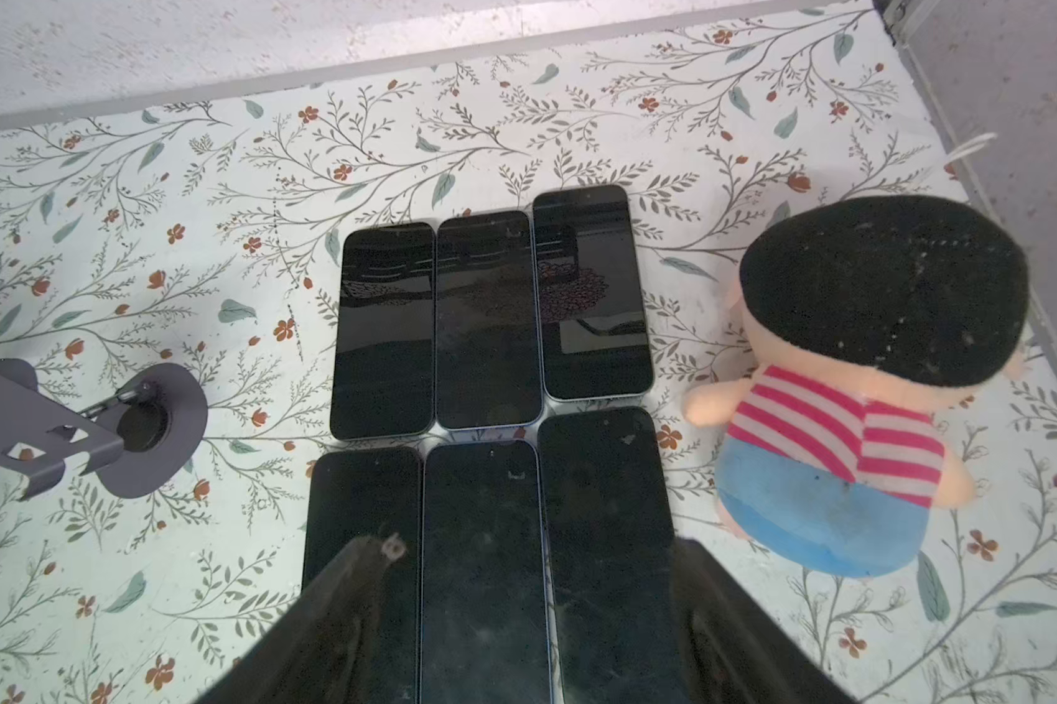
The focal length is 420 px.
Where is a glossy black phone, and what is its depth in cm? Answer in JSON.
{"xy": [486, 666], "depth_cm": 22.4}
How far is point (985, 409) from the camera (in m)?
0.244
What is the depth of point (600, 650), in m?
0.221
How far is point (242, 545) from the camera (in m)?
0.262
